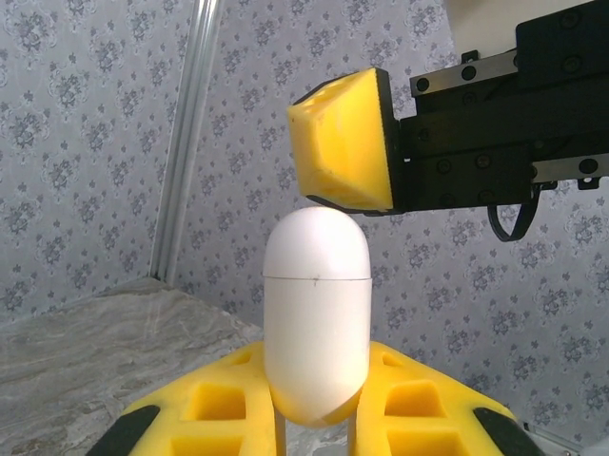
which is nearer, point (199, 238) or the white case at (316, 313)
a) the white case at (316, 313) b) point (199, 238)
a
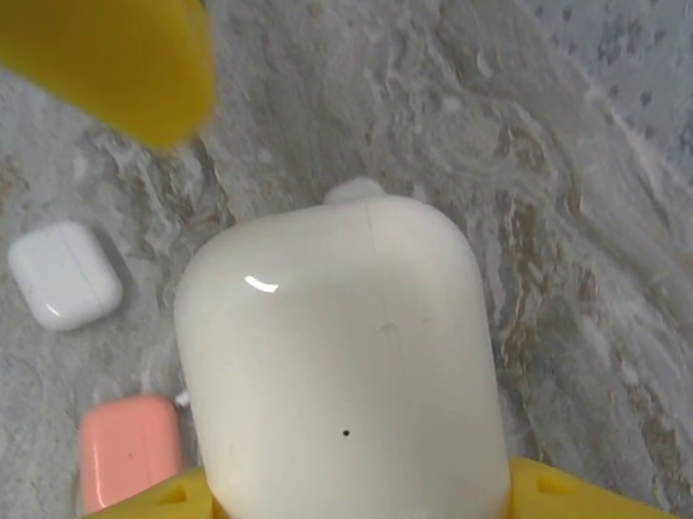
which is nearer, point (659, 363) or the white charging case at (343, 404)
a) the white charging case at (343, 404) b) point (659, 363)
a
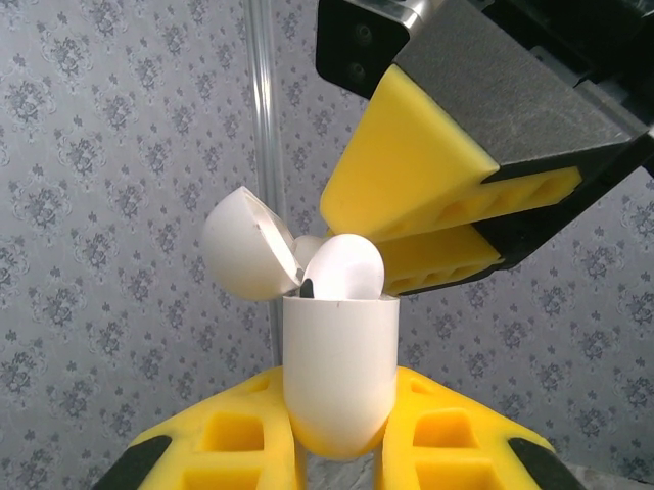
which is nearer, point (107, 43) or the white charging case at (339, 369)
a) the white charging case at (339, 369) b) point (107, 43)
a
